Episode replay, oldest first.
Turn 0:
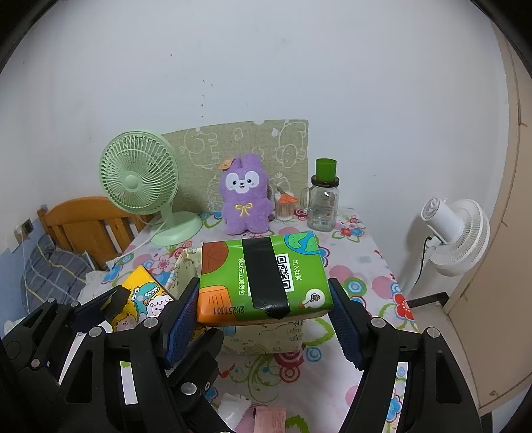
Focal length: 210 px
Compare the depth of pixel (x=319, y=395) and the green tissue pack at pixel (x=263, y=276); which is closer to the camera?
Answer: green tissue pack at pixel (x=263, y=276)
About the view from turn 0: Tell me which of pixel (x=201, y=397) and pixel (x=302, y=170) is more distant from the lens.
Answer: pixel (x=302, y=170)
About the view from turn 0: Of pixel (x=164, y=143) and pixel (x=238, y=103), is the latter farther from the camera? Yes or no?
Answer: Yes
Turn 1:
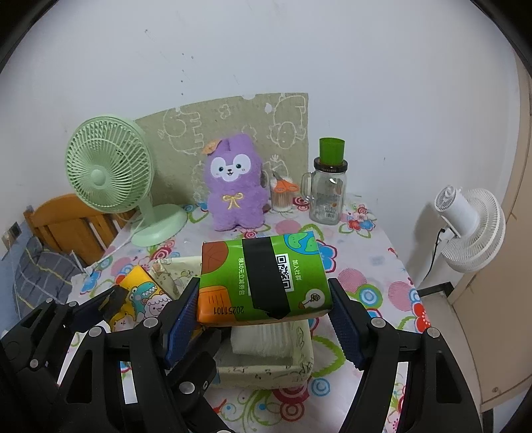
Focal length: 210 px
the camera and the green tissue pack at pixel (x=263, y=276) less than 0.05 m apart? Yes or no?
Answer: No
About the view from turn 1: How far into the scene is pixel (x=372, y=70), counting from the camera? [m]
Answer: 0.344
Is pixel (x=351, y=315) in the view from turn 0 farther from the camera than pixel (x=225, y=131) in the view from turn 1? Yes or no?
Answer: No
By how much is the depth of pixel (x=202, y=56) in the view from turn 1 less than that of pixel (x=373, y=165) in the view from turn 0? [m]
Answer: 0.230
